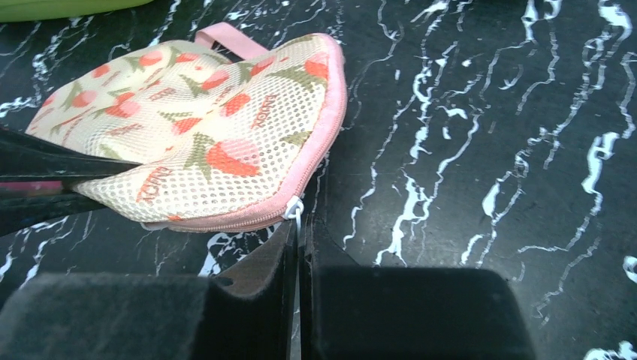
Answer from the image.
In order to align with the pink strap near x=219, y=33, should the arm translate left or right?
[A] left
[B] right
A
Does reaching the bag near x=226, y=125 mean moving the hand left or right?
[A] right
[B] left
B
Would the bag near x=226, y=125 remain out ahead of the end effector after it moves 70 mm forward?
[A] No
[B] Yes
A
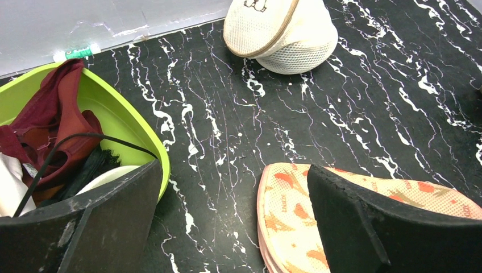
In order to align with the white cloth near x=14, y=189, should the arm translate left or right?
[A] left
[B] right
A
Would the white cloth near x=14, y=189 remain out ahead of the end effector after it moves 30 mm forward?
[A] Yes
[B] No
A
